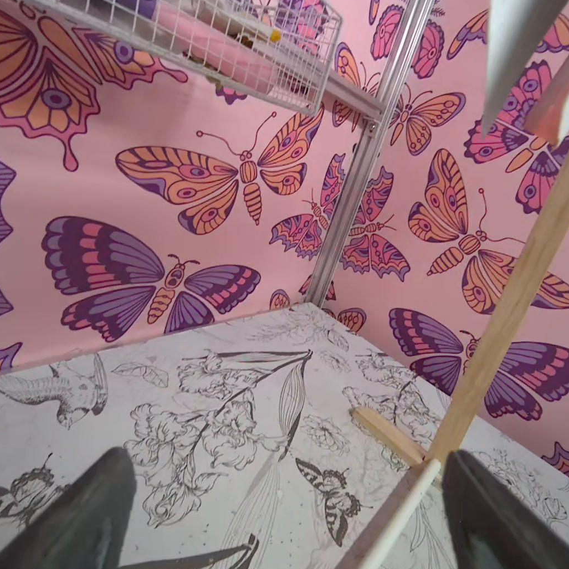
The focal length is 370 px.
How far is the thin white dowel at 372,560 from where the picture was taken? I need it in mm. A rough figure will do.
approximately 314 millimeters
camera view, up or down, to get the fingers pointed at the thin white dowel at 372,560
down
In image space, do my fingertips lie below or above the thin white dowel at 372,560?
above
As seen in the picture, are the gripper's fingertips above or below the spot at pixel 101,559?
above
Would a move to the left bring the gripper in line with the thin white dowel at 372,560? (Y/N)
N
